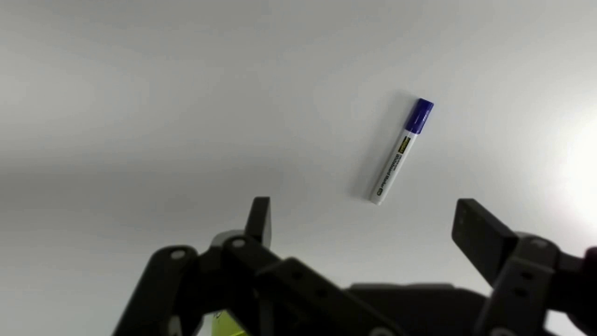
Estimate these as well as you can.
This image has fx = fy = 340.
(1) am i right that the spot at pixel (x=92, y=91) is further from camera than the marker located at (x=394, y=159)
Solution: No
(2) What's the distance from my viewpoint to the spot at pixel (x=92, y=175)? A rough figure will do. Tell me briefly.
Solution: 0.35 m, roughly.
(3) Checking: how far is the spot at pixel (x=328, y=190) from the marker located at (x=394, y=159)? A rough figure will do. Tell me briefly.
Solution: Around 0.08 m, point to point.
(4) From the camera's point of view, is the spot at pixel (x=328, y=190) or the spot at pixel (x=254, y=99) farther away? Tell me briefly.
Solution: The spot at pixel (x=328, y=190), I'd say.
(5) So how far away from us is the spot at pixel (x=33, y=213) in this picture? A rough figure will do. Answer in a sentence.
Solution: I'd estimate 0.35 m.
